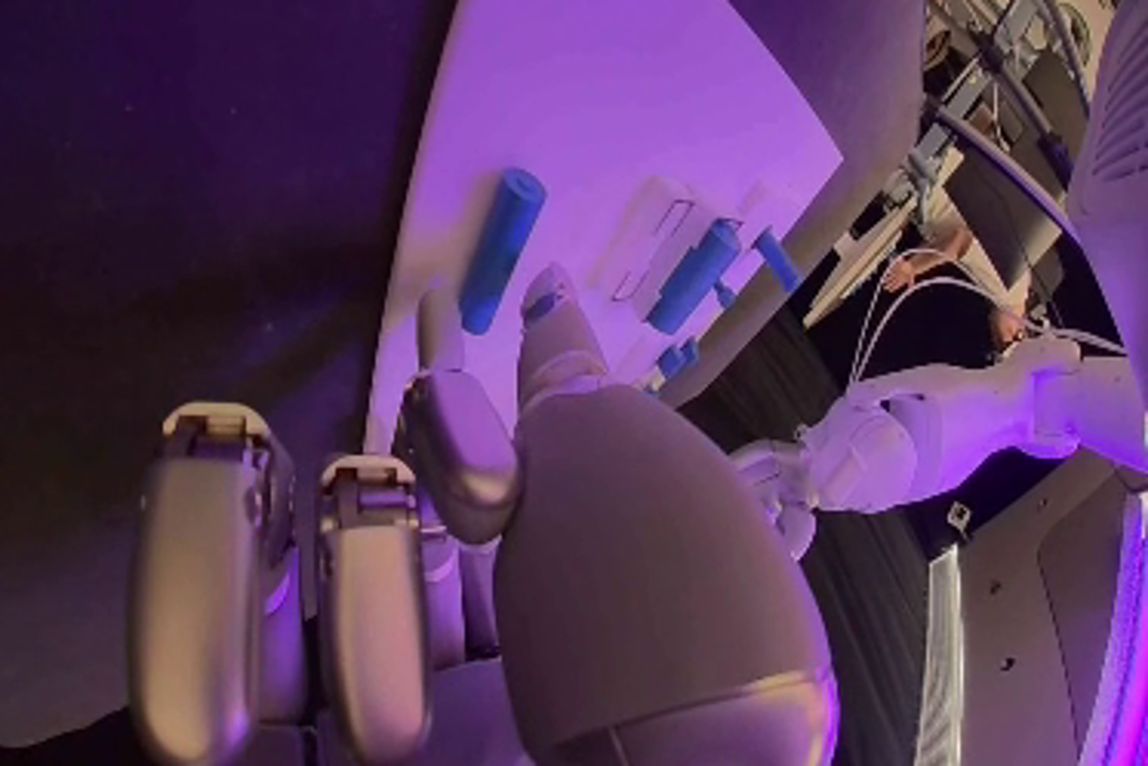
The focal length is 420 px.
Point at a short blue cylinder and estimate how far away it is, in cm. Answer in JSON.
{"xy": [715, 253], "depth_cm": 19.1}
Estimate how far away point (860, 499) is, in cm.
32.7
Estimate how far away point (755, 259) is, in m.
0.328
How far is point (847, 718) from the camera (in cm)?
114.0
